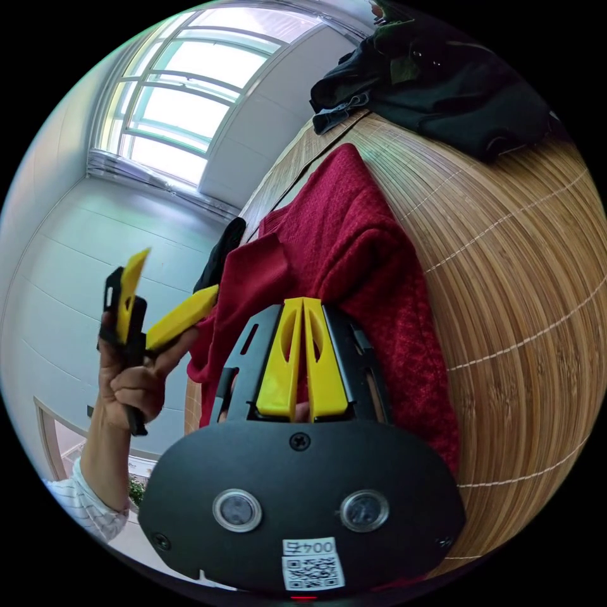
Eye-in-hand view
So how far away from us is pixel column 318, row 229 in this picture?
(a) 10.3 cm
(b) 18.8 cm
b

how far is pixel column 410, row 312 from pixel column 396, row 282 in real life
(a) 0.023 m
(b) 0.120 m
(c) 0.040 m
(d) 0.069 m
a

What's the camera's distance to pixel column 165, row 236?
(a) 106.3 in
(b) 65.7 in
b

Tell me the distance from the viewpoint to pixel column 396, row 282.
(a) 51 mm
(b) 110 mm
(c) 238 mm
b

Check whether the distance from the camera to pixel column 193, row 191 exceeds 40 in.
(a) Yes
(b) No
a

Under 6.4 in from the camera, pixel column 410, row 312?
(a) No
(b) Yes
b

